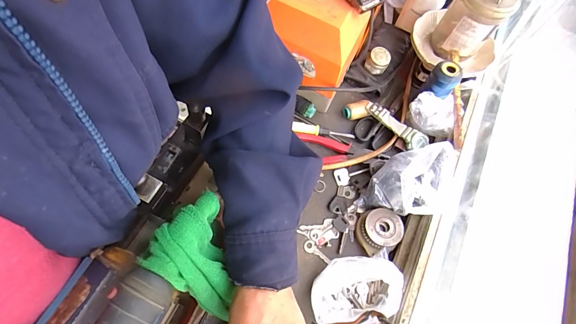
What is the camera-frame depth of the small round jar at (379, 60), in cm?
58.5
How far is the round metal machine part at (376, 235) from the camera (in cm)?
48.5
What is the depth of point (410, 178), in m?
0.422
